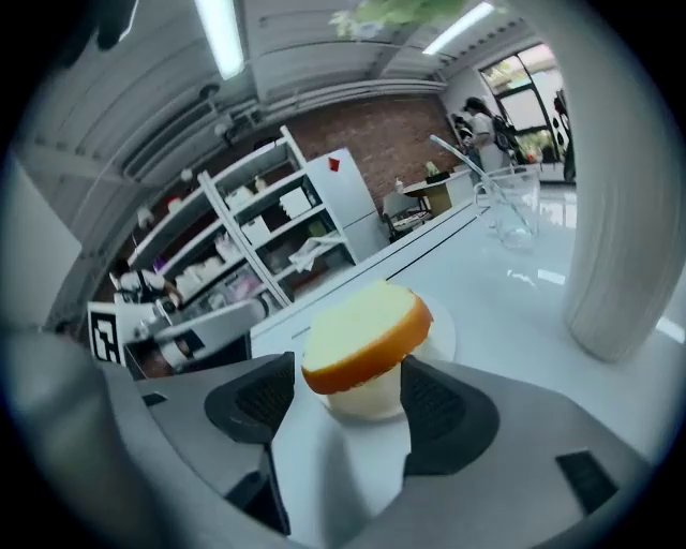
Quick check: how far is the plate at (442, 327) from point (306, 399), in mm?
160 millimetres
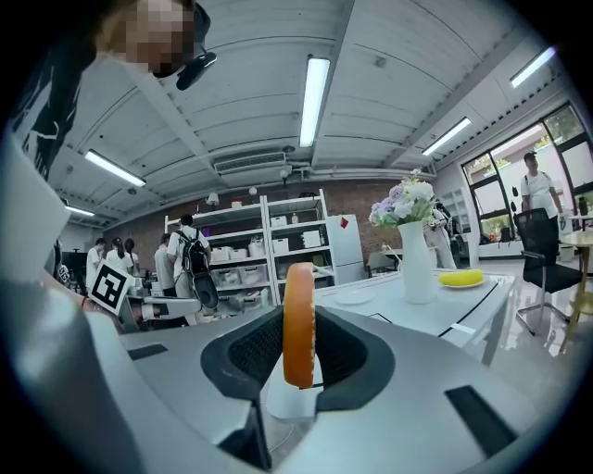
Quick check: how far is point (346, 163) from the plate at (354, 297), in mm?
3411 millimetres
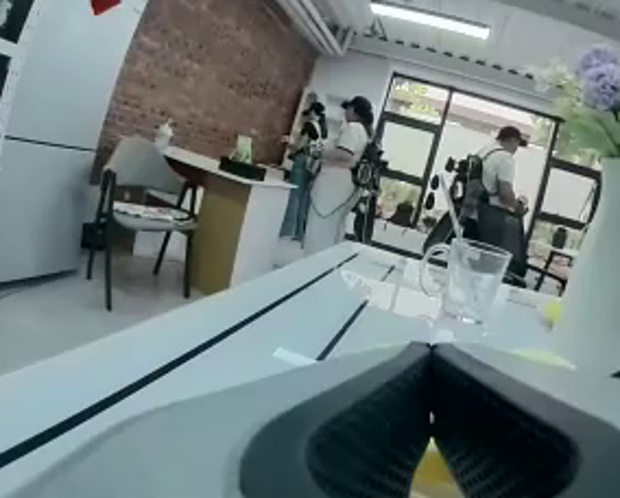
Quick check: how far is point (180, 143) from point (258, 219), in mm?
1513 millimetres
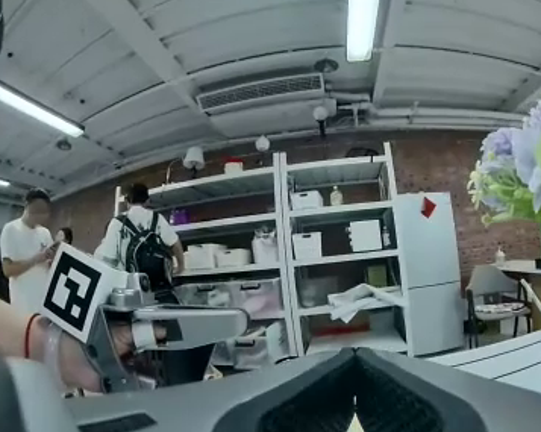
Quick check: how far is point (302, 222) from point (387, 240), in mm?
853 millimetres
